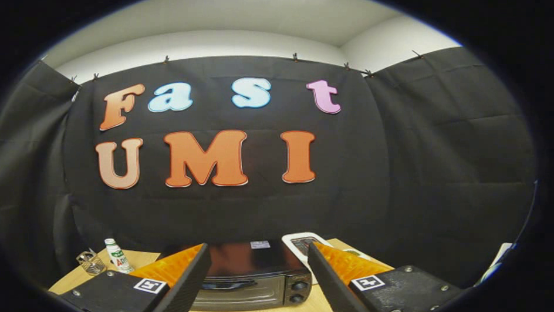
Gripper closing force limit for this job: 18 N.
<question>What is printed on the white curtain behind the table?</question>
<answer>The curtain is black rather than white, and the colourful letters on it spell "Fast UMI".</answer>
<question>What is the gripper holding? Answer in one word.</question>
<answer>Nothing</answer>
<question>From the camera, how far is the dark toaster oven at <253, 278>, in centimeters? Reply in plain English.</question>
<answer>The distance between the lens and the dark toaster oven at <253, 278> is 34.5 cm.</answer>
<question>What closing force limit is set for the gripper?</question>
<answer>The gripper's closing force limit is set to 18 N.</answer>
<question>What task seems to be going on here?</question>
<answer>The open gripper is facing a small oven, perhaps about to operate it or move something near it, though the exact task isn't clear.</answer>
<question>which of the green label at <118, 254> and point <248, 294> does the camera see from farther away
Reply in plain English.</question>
<answer>Measured from the camera, the farther of the green label at <118, 254> and point <248, 294> is the green label at <118, 254>.</answer>
